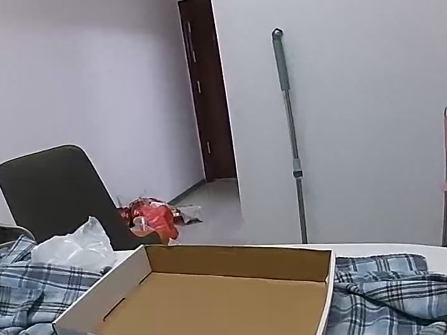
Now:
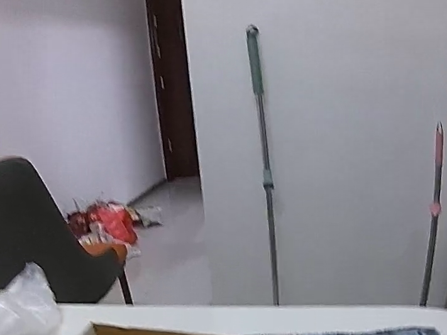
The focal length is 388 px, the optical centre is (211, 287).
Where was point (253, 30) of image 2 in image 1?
[278, 32]
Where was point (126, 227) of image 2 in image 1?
[168, 223]
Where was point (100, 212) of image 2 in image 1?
[143, 208]
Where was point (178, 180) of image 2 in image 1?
[216, 181]
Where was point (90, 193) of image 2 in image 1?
[133, 191]
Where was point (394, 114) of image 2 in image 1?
[410, 105]
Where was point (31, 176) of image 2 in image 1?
[83, 161]
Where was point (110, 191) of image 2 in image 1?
[152, 189]
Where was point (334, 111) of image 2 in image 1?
[355, 104]
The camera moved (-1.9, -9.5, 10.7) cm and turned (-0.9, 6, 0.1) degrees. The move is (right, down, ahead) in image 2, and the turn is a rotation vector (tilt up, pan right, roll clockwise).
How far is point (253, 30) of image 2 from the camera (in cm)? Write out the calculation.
In image 1: (278, 32)
Lens distortion: too large to triangulate
Depth by eye ≈ 104.9 cm
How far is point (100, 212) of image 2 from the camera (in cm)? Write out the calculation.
In image 1: (143, 208)
Lens distortion: too large to triangulate
Depth by eye ≈ 236.4 cm
